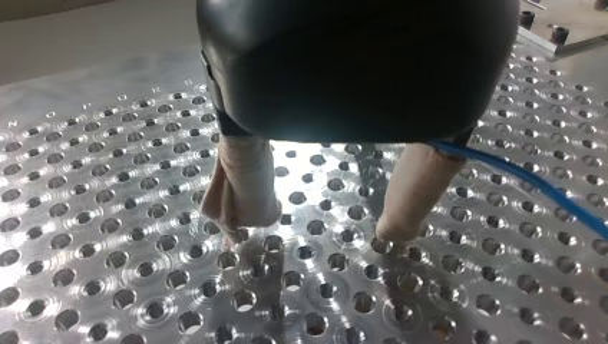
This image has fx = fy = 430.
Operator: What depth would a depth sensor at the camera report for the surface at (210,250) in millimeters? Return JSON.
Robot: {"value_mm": 180}
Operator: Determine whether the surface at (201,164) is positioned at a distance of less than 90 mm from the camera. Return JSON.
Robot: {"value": false}
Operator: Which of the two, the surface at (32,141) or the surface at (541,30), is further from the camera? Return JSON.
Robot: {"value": "surface at (541,30)"}
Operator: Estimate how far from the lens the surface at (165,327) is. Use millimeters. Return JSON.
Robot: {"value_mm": 155}
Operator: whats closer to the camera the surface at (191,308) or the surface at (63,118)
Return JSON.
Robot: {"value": "surface at (191,308)"}
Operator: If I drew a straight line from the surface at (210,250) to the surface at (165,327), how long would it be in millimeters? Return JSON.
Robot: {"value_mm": 36}
